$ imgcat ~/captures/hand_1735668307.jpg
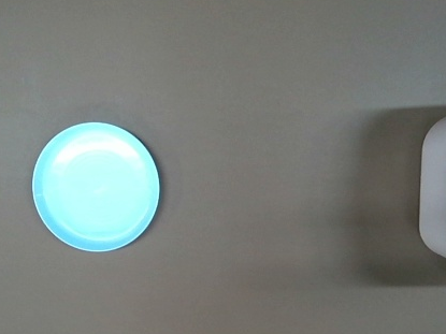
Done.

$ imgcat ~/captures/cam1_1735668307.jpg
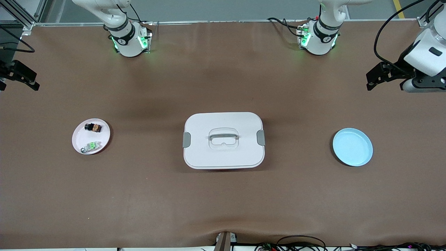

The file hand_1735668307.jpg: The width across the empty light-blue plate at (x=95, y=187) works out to nineteen centimetres.
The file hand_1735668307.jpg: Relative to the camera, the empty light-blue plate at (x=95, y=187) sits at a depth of sixty-one centimetres.
